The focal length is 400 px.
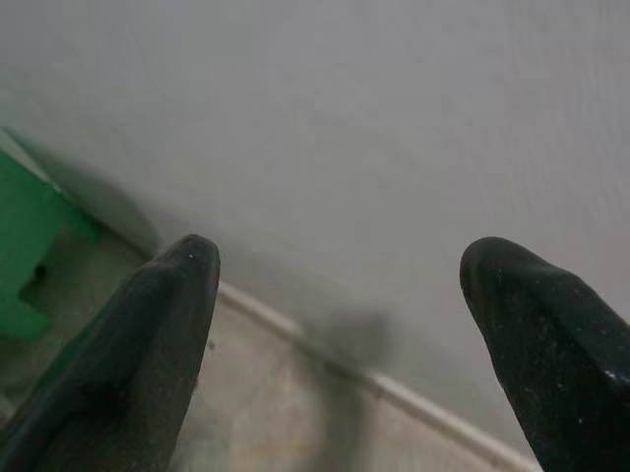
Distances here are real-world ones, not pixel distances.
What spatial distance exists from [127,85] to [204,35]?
14.6 centimetres

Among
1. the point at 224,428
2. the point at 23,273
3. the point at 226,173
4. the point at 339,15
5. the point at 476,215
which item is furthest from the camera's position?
the point at 23,273

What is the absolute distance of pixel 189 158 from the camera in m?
0.384

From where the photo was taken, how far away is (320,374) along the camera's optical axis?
74.3cm

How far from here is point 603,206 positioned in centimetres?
15.8

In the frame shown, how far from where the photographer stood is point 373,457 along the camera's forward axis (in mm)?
645

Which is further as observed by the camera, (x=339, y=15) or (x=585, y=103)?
(x=339, y=15)

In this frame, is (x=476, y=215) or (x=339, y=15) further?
(x=476, y=215)

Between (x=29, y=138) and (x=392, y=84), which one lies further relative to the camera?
(x=29, y=138)

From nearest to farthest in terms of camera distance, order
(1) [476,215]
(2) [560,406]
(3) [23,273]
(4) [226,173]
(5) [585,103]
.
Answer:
(2) [560,406] → (5) [585,103] → (1) [476,215] → (4) [226,173] → (3) [23,273]

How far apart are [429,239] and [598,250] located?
9.3 centimetres

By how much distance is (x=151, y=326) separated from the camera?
0.210ft

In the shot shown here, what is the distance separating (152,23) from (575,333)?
266 mm

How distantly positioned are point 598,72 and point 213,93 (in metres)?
0.213

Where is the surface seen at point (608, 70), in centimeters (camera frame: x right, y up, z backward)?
(9.0, 5.0, -12.1)

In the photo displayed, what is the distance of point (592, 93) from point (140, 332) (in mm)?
148

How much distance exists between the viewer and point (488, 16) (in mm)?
128

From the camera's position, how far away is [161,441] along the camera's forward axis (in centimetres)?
6.8

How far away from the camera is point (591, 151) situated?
0.144 meters

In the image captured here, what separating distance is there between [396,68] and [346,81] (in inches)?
1.13

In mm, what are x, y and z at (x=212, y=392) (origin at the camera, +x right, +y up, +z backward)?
(-197, -308, -762)

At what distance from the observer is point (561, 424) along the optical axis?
6.5 cm

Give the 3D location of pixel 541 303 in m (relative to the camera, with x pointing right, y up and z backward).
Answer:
(0.040, -0.012, -0.069)
